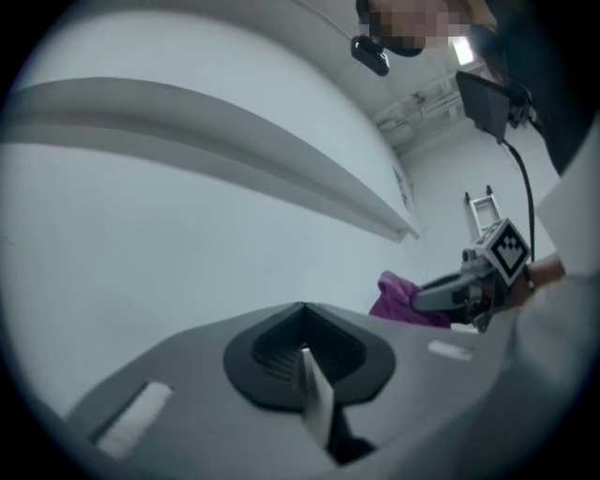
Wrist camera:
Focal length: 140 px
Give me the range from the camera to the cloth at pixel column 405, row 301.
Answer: 16.8 cm
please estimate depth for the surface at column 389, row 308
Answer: 18.9 cm
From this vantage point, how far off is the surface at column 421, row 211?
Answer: 140.5 cm
